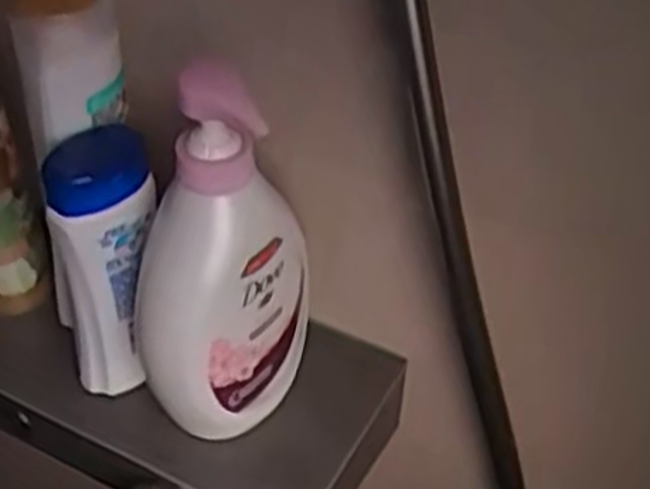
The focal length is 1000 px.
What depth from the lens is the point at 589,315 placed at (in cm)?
45.8

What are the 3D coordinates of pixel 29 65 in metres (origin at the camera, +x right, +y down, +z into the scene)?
(-0.146, -0.088, 0.483)

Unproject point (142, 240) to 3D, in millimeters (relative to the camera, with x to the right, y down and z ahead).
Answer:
(-95, -2, 516)

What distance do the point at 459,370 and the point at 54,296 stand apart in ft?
0.795

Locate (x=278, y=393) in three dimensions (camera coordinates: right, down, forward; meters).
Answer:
(-0.026, 0.083, 0.567)

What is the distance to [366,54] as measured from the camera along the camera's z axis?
1.524ft

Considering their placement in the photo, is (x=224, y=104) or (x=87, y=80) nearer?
(x=224, y=104)

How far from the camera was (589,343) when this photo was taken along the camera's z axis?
0.462m

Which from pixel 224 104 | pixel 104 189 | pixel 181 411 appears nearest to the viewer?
pixel 224 104

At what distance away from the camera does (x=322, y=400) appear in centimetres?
57.2

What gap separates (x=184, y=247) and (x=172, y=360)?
6.8 cm

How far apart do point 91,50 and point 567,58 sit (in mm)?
235

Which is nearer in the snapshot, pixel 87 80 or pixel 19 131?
pixel 87 80

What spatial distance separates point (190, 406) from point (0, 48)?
0.743 feet

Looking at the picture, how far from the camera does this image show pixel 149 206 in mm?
522

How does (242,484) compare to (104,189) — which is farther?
(242,484)

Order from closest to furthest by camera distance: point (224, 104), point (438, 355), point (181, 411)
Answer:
1. point (224, 104)
2. point (181, 411)
3. point (438, 355)

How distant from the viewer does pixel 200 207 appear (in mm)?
465

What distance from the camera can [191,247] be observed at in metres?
0.474

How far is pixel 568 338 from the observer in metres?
0.469

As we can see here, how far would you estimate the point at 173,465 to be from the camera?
1.763 feet

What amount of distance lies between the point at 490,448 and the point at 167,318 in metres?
0.222

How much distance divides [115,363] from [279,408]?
0.097 meters
